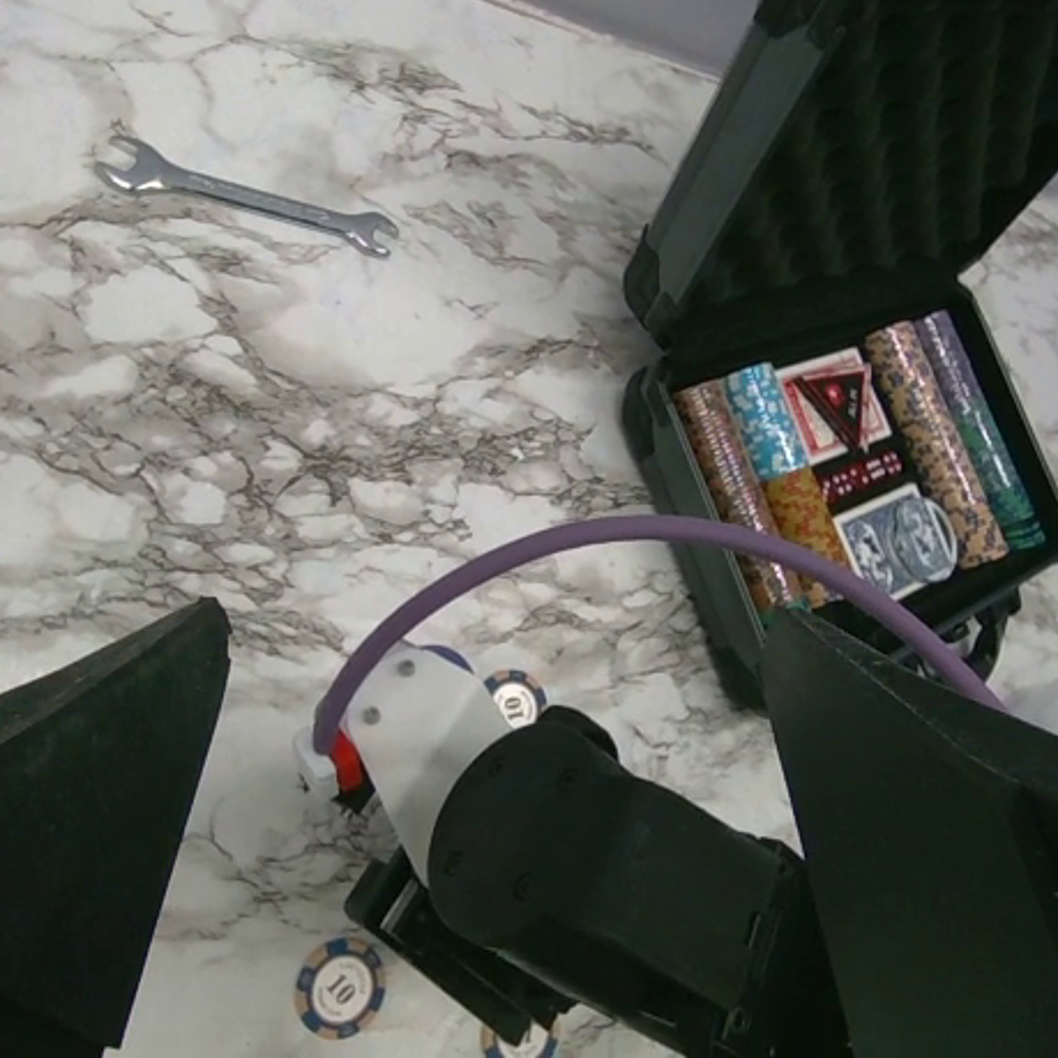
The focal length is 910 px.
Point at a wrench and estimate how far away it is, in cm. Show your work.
Location: (148, 176)
Edge pixels: (132, 165), (380, 243)
Size in pixels = sqrt((380 - 132)^2 + (243 - 165)^2) = 260 px
Real size ≈ 12.8 cm
Distance = focal length * real size / size in pixels = 910 * 12.8 / 260 = 44.8 cm
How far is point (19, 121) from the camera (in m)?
0.422
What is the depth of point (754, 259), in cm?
50.7
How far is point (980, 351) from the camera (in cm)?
65.8
